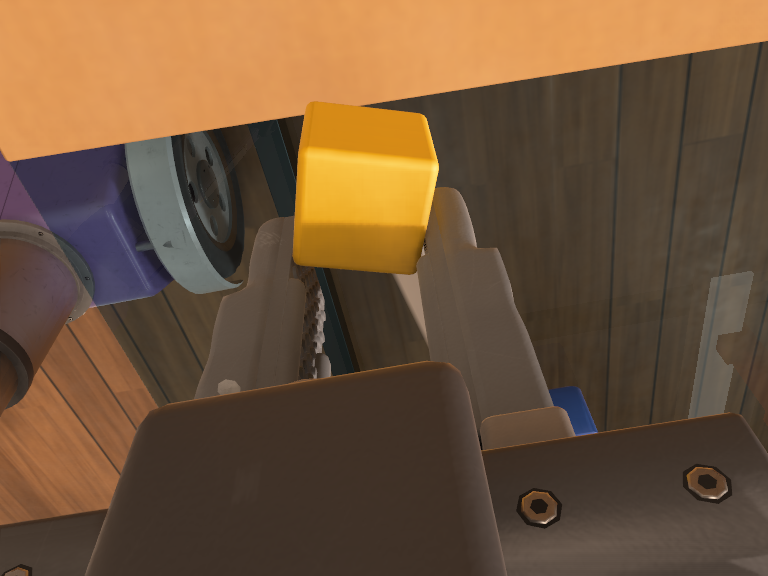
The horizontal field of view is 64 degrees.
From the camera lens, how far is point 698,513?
0.06m

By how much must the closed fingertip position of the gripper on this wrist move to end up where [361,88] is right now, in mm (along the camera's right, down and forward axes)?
(-5, -71, 90)

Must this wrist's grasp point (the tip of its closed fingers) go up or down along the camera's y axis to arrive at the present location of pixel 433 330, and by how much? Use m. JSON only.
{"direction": "down", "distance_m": 0.018}

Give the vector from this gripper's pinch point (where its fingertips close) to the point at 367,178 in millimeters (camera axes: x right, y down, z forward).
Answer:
(1, -12, -37)

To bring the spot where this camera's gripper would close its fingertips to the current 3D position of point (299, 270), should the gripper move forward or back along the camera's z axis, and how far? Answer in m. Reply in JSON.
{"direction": "back", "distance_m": 0.019}

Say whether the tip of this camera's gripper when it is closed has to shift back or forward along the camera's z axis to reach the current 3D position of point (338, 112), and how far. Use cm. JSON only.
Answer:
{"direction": "back", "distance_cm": 2.4}

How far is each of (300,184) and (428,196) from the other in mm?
26

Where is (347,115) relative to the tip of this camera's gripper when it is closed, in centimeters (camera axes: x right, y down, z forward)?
(-0.4, -2.8, -2.4)

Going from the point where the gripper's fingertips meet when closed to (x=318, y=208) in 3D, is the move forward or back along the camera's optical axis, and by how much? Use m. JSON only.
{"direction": "back", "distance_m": 0.033}

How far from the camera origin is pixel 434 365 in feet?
0.18

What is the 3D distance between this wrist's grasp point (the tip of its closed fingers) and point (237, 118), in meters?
0.13

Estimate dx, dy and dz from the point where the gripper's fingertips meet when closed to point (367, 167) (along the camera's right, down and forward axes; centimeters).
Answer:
(0.1, -1.4, -3.8)

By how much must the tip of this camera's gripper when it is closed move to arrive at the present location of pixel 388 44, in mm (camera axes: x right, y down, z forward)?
(6, -85, 80)

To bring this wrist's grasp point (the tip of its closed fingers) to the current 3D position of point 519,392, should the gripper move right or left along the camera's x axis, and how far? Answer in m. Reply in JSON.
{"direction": "right", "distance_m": 0.024}

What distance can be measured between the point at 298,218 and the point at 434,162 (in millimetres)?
30

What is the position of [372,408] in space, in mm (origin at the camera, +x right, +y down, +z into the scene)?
(-1, 10, 53)

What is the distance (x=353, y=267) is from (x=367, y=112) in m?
0.04

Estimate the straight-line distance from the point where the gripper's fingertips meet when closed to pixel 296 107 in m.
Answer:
0.12

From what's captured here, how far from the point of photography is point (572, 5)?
23.3cm

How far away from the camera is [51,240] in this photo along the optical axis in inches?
35.27
